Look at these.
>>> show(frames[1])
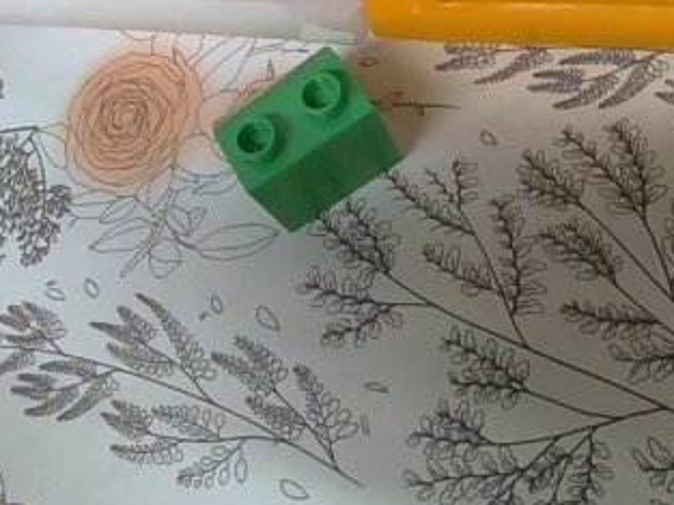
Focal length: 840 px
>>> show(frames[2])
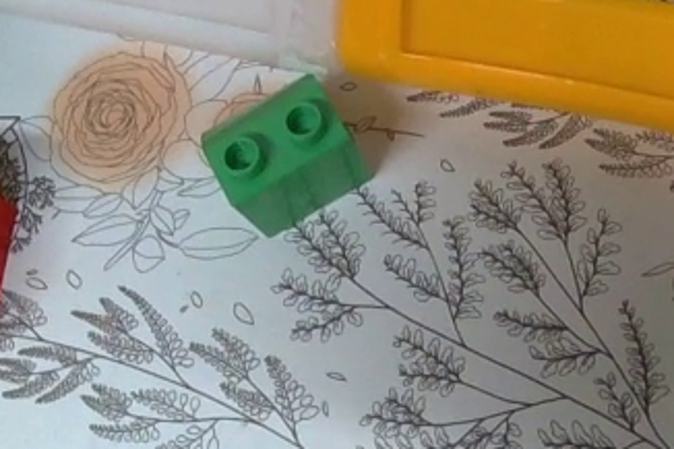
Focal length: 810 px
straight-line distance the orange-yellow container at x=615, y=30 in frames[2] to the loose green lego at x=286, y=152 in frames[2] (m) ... 0.08
